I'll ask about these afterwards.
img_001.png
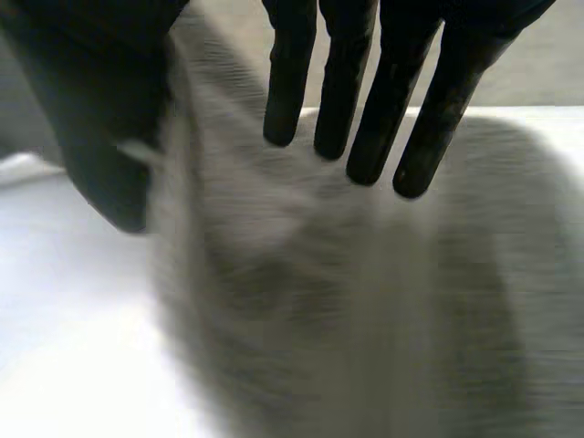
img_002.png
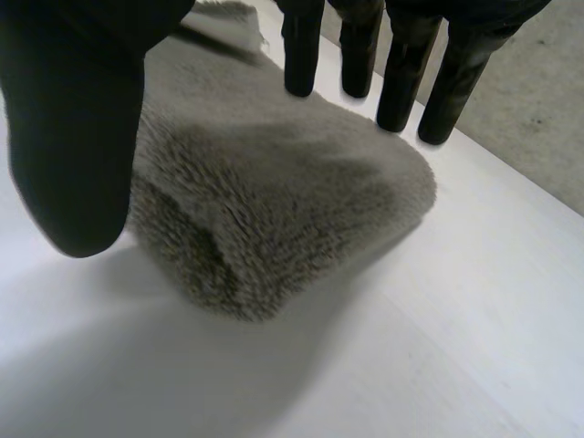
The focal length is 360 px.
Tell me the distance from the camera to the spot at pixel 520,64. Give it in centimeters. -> 56
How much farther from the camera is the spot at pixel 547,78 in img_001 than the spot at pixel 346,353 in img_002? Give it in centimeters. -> 30
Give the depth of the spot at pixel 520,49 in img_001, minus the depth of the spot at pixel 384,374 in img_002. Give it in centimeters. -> 30
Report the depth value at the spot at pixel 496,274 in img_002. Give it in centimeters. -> 35
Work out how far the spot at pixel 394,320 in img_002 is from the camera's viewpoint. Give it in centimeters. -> 28
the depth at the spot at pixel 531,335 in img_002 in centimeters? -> 31
